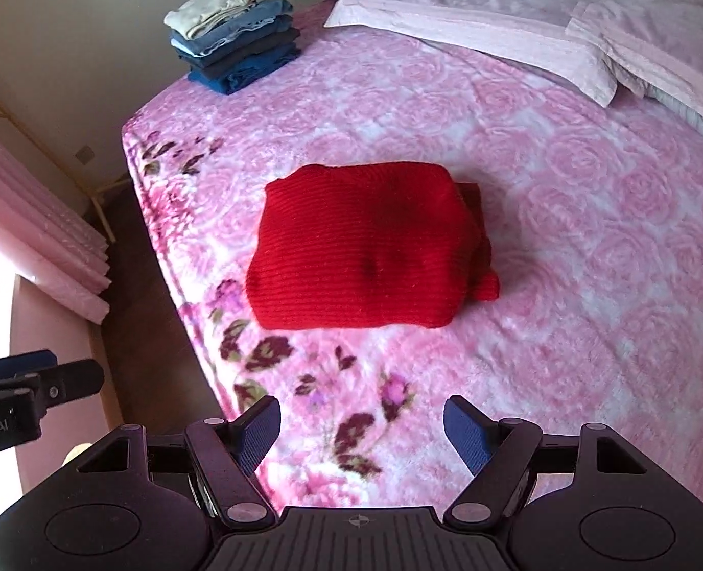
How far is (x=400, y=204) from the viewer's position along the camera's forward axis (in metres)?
0.435

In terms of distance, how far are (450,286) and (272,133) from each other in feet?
1.643

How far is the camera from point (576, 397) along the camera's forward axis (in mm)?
354

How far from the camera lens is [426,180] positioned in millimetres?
465

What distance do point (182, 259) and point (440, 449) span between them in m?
0.474

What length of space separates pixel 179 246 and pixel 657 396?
714 mm

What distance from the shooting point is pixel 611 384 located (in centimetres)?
34.9

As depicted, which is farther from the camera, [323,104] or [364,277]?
[323,104]

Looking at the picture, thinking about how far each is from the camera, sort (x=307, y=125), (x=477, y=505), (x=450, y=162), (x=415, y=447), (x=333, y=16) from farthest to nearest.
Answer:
1. (x=333, y=16)
2. (x=307, y=125)
3. (x=450, y=162)
4. (x=415, y=447)
5. (x=477, y=505)

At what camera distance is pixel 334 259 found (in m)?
0.394

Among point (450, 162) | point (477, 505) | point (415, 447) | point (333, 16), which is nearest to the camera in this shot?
point (477, 505)

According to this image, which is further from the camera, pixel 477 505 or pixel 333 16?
pixel 333 16

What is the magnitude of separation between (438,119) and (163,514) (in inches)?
26.23

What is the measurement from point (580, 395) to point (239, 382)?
1.284 ft

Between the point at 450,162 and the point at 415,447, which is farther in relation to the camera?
the point at 450,162

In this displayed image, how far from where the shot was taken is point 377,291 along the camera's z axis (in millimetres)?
383

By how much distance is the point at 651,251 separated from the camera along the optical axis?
0.405 metres

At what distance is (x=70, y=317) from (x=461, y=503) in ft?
5.134

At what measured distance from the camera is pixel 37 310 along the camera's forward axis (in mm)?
1012

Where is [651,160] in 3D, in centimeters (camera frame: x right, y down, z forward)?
(48.0, -21.6, 46.3)

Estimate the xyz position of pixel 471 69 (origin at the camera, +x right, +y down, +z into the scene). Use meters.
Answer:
(0.234, -0.434, 0.660)

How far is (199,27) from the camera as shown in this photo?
2.308ft

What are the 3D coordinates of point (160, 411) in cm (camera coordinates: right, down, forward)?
(-62.3, 39.6, 110.3)
